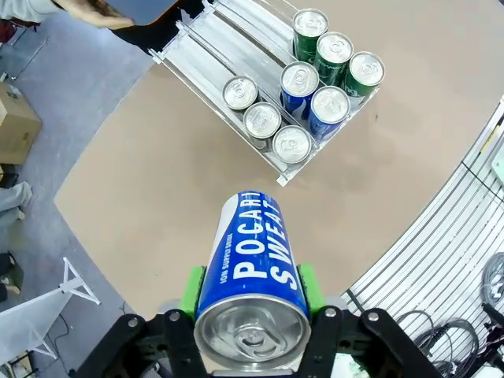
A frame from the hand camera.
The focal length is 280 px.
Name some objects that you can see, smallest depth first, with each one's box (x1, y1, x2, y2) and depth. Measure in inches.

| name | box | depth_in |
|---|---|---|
| green can | [342, 52, 385, 107] | 13.5 |
| green can | [313, 32, 354, 86] | 13.7 |
| green can | [293, 9, 328, 64] | 13.9 |
| silver can | [272, 125, 312, 164] | 14.8 |
| silver can | [243, 102, 282, 150] | 15.0 |
| silver can | [223, 76, 259, 112] | 15.2 |
| metal can rack | [150, 0, 379, 187] | 19.7 |

